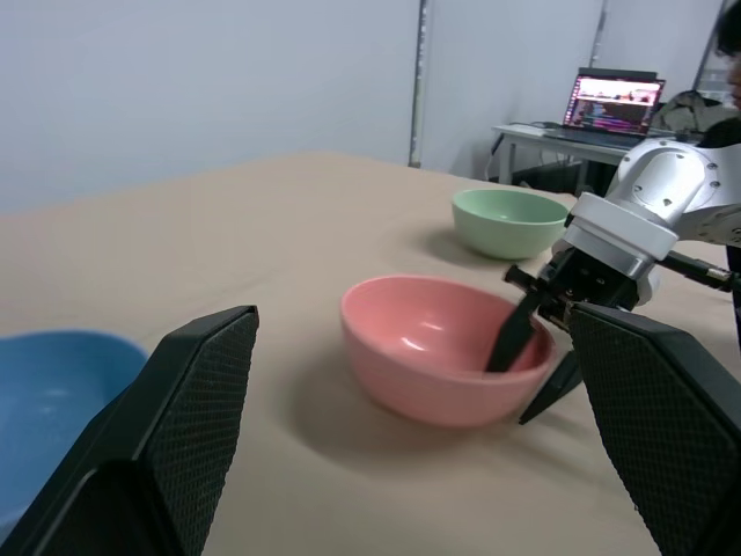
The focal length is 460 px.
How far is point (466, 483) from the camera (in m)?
0.240
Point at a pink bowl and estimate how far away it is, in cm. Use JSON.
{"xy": [420, 333], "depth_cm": 33.2}
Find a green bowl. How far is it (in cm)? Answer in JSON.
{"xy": [488, 219], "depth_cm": 47.7}
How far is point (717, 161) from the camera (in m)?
0.275
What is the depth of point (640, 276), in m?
0.248
